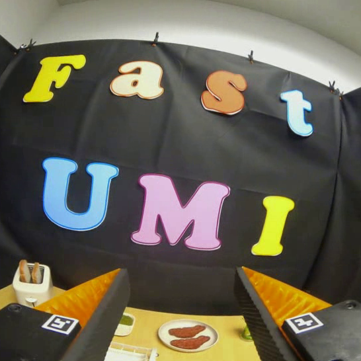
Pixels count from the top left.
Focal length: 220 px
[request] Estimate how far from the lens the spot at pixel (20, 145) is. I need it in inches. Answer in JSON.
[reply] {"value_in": 28.9}
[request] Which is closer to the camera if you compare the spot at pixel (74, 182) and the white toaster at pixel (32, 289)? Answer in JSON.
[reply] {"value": "white toaster at pixel (32, 289)"}
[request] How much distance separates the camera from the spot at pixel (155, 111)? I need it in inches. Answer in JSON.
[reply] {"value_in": 31.5}
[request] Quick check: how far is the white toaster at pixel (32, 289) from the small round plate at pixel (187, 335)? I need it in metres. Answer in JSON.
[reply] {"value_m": 0.501}
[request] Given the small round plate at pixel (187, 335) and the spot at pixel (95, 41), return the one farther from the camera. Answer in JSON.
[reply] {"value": "spot at pixel (95, 41)"}
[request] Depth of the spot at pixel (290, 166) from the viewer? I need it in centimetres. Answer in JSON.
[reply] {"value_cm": 83.6}
